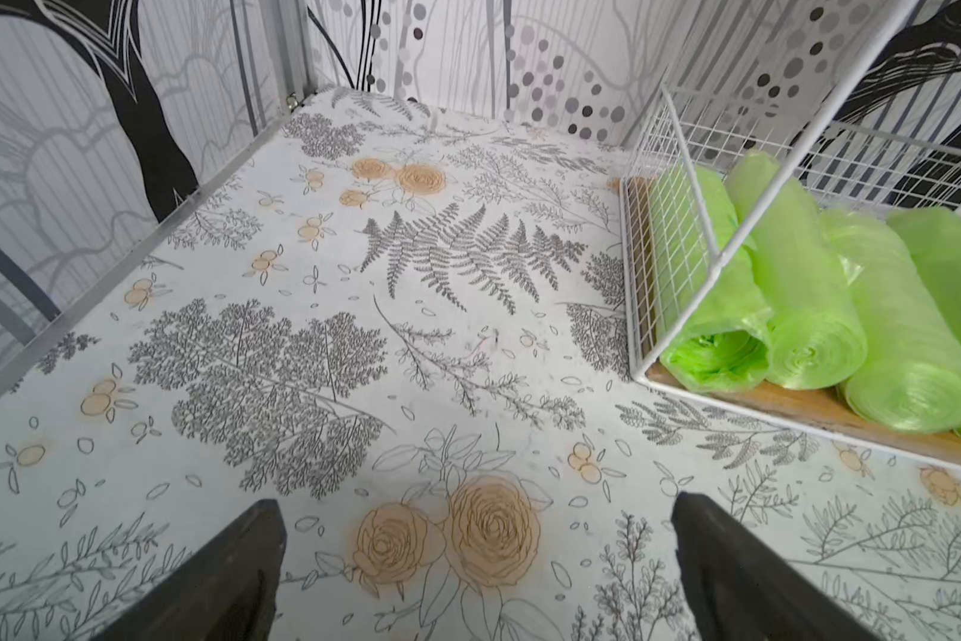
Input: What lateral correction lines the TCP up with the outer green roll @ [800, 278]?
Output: right 6.4 in
